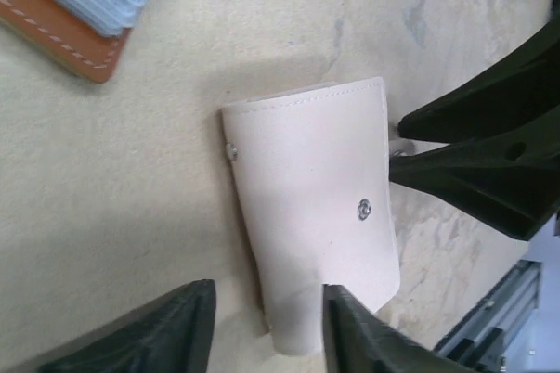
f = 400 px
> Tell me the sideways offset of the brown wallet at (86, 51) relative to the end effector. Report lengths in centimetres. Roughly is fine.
Estimate: 5 centimetres to the left.
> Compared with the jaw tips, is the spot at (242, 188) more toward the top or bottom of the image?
The spot at (242, 188) is nearer the top of the image than the jaw tips.
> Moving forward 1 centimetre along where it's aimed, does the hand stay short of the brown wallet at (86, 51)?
yes
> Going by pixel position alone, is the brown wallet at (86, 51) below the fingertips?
No.
